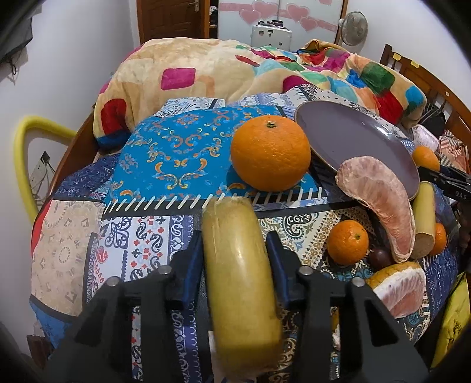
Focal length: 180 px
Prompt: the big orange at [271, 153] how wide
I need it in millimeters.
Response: 62 millimeters

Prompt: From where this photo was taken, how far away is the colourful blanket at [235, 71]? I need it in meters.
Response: 0.403 meters

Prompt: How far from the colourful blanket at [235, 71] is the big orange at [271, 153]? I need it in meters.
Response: 0.404 meters

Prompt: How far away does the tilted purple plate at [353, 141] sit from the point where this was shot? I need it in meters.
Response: 0.199 meters

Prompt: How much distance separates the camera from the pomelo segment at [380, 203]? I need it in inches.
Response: 4.3 inches

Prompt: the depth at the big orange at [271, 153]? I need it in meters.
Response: 0.120 meters

